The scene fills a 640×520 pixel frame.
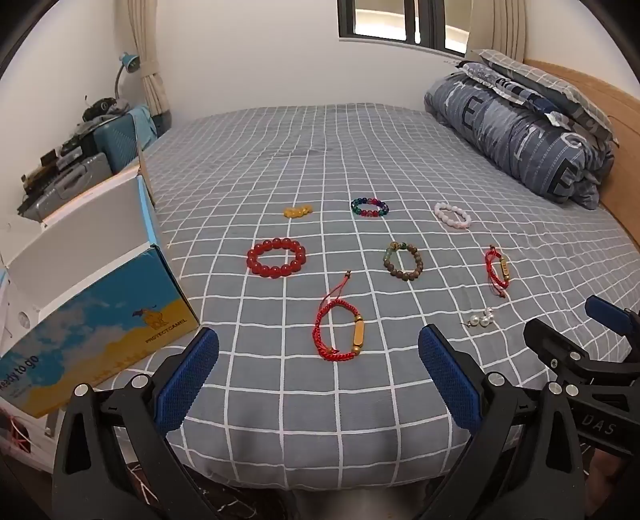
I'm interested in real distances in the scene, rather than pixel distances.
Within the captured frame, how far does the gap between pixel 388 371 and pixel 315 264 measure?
0.16 meters

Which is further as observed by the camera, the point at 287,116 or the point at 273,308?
the point at 287,116

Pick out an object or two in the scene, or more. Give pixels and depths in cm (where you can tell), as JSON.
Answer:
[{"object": "pale pink bracelet", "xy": [452, 215]}, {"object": "red bracelet", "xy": [276, 258]}, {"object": "multicoloured bracelet", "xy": [369, 207]}, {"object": "bed", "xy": [399, 400], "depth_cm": 17.9}, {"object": "cardboard box", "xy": [99, 320]}]

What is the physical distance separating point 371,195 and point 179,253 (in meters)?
0.35

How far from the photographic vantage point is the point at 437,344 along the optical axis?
8.8 cm

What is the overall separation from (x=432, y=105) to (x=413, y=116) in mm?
155

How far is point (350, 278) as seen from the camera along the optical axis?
0.951ft

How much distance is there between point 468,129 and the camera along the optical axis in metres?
0.76

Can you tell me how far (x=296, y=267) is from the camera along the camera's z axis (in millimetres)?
304

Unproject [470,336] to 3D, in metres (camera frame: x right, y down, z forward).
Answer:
(0.164, 0.079, 0.219)

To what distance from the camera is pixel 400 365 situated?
0.20 metres

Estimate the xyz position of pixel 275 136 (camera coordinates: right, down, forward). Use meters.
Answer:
(-0.160, -0.482, 0.840)

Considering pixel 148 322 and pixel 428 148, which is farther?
pixel 428 148

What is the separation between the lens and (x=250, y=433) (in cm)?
16.5

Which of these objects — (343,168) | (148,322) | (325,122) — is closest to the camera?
(148,322)

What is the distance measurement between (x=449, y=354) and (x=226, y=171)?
2.169 ft

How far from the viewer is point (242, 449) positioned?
0.511 feet

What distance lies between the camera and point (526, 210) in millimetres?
410
